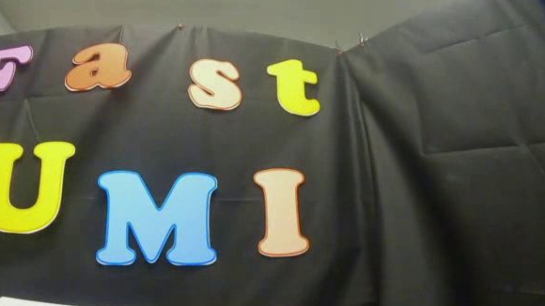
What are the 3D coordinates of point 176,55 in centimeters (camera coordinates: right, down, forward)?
(-32.5, -42.9, 104.5)

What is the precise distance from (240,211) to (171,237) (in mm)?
217

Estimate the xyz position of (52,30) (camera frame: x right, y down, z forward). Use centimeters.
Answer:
(-80.7, -65.1, 90.4)

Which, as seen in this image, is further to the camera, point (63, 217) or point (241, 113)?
point (241, 113)

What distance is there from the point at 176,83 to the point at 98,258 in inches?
27.46

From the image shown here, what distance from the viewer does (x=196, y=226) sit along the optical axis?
0.786 m

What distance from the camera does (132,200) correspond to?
0.750 metres

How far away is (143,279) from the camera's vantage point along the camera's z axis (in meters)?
0.671

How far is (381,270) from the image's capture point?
825 mm

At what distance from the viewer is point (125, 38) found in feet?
3.352

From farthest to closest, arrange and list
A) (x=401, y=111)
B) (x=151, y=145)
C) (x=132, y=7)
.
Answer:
(x=132, y=7)
(x=401, y=111)
(x=151, y=145)

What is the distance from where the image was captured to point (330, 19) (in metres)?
2.194

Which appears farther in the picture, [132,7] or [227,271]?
[132,7]

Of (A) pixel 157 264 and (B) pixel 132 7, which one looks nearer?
(A) pixel 157 264

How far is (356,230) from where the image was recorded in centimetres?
96.5

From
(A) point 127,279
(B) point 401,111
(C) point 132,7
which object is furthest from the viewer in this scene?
(C) point 132,7

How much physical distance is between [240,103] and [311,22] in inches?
64.28

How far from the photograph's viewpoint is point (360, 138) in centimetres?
112.1

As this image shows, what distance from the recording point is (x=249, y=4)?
6.820 feet

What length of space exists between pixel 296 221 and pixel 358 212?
24.1cm

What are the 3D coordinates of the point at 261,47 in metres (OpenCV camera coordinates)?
(-0.012, -0.522, 1.244)

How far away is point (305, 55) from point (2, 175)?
130.3 cm

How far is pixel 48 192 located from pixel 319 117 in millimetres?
973
